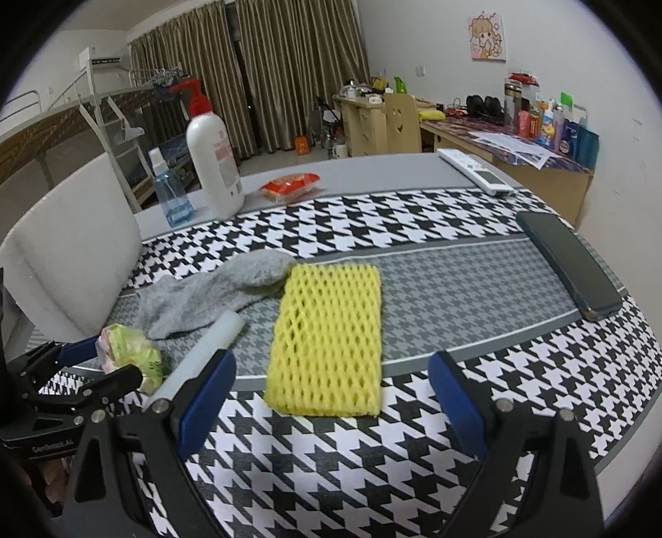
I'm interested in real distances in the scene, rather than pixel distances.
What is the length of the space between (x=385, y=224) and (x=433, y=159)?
10.18 inches

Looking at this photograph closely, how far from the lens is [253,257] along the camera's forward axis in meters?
0.200

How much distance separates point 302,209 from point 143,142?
4.056 m

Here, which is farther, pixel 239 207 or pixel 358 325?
pixel 239 207

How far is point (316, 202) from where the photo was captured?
311 mm

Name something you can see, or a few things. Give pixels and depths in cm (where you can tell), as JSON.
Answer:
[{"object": "sock", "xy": [215, 294], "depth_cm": 19.7}, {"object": "phone", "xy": [571, 265]}, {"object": "remote", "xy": [476, 172], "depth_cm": 31.3}, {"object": "yellow sleeve", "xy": [331, 339], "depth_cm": 15.1}]

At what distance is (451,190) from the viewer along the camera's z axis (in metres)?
0.309

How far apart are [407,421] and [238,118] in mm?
3905

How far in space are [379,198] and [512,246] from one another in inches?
6.71

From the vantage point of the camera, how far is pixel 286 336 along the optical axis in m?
0.153

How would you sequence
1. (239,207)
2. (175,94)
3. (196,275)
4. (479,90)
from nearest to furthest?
(196,275) < (239,207) < (479,90) < (175,94)

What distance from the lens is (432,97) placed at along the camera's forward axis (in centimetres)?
145.5

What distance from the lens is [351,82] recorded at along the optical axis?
2493 millimetres

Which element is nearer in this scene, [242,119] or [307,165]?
[307,165]

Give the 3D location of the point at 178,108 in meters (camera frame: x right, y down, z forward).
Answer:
(-2.204, -2.504, 2.524)

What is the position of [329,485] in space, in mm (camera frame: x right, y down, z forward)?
(-1, 106, 101)

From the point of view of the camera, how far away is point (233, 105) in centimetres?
274.0

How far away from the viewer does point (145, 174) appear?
217.7 cm
